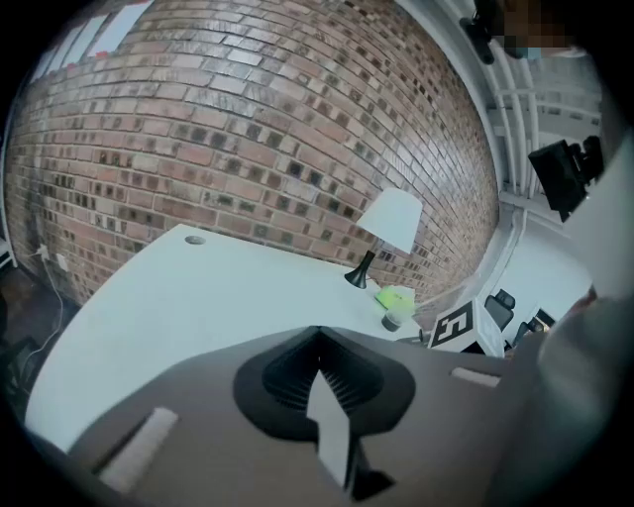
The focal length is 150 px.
Report the depth value at the bare tabletop @ (197, 296). A rough figure will do.
Approximately 21 cm.
